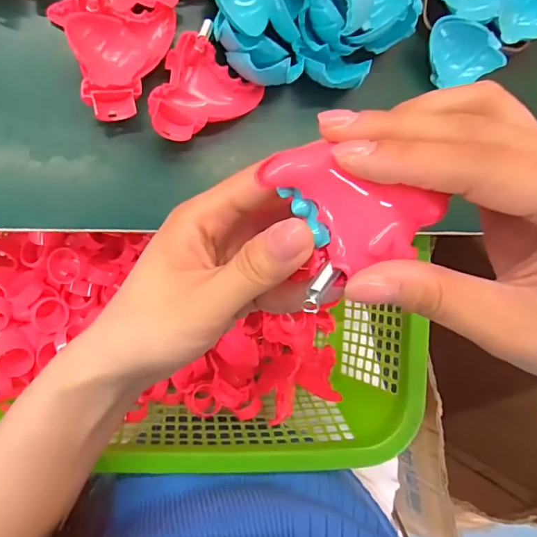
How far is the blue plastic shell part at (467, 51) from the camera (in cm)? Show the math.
Endpoints: (428, 58), (507, 58)
Real size ≈ 4.9 cm
Apparent size = 507 − 428 = 79 px
Focal length ≈ 450 px
Depth = focal length × real size ÷ apparent size = 450 × 4.9 ÷ 79 = 27.9 cm
